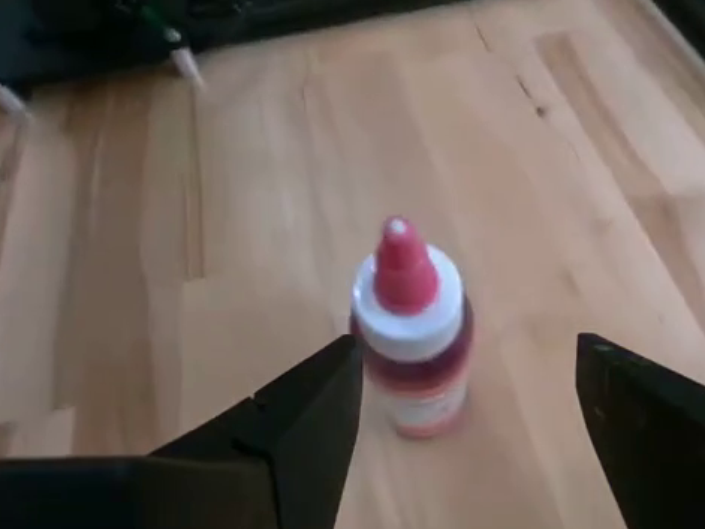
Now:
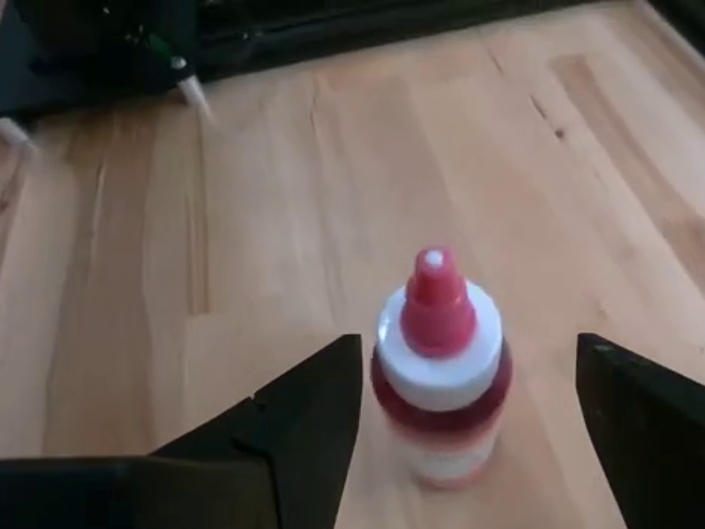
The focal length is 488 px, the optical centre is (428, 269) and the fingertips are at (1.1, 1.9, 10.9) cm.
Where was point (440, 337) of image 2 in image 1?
[406, 297]
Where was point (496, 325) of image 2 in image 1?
[456, 286]
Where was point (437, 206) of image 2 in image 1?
[423, 178]
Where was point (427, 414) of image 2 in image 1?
[396, 364]
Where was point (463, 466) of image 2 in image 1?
[433, 416]
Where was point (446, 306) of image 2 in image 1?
[410, 269]
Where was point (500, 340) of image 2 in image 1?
[461, 299]
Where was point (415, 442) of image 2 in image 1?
[390, 392]
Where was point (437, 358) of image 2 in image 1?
[404, 315]
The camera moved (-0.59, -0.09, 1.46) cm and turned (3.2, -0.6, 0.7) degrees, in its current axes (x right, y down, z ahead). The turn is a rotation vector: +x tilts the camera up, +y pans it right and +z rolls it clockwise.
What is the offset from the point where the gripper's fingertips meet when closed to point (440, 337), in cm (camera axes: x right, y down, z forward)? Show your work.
Match in image 1: (406, 297)
Lens distortion: small
Without the rotation = (406, 297) rotated by (-3.2, 0.6, -0.7) degrees = (412, 325)
Shift in x = 412 − 440 = -28 px
Pixels from centre = 412 − 428 = -16 px
Depth = (focal length × move right − pixels from centre × move ahead) ÷ shift = (488 × (-0.59) − (-16) × 1.46) ÷ (-28) = (-287.92 − (-23.36)) ÷ (-28) = -264.56 ÷ (-28) = 9.4 cm
Right of the camera = (x − centre x) × depth ÷ focal length = (440 − 428) × 9.4 ÷ 488 = 0.2 cm
Down from the camera = (y − centre y) × depth ÷ focal length = (337 − 269) × 9.4 ÷ 488 = 1.3 cm
From the fingertips = (right, down, depth) − fingertips = (0.2, 1.3, 9.4) − (1.1, 1.9, 10.9) = (-0.9, -0.6, -1.5) cm
Between the fingers? yes
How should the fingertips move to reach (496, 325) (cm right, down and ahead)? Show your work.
Match in image 1: (456, 286)
Lens distortion: small
Without the rotation = (456, 286) rotated by (-3.2, 0.6, -0.7) degrees = (462, 313)
Shift in x = 462 − 496 = -34 px
Pixels from centre = 462 − 428 = 34 px
Depth = (focal length × move right − pixels from centre × move ahead) ÷ shift = (488 × (-0.59) − 34 × 1.46) ÷ (-34) = (-287.92 − 49.64) ÷ (-34) = -337.56 ÷ (-34) = 9.9 cm
Right of the camera = (x − centre x) × depth ÷ focal length = (496 − 428) × 9.9 ÷ 488 = 1.4 cm
Down from the camera = (y − centre y) × depth ÷ focal length = (325 − 269) × 9.9 ÷ 488 = 1.1 cm
From the fingertips = (right, down, depth) − fingertips = (1.4, 1.1, 9.9) − (1.1, 1.9, 10.9) = (0.3, -0.8, -1.0) cm
Between the fingers? yes
